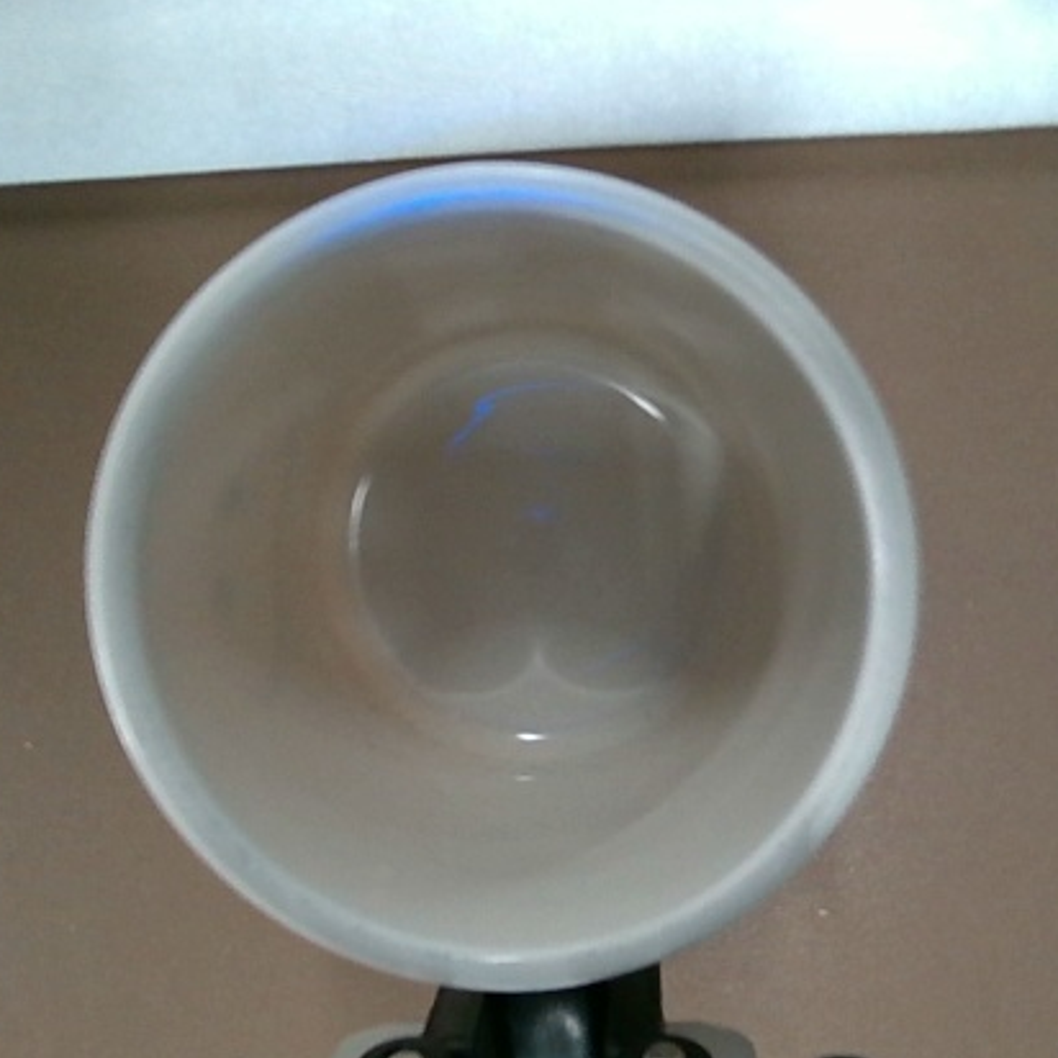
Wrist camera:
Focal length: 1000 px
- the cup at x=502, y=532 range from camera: 0.185 m.
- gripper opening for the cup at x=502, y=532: 0.099 m.
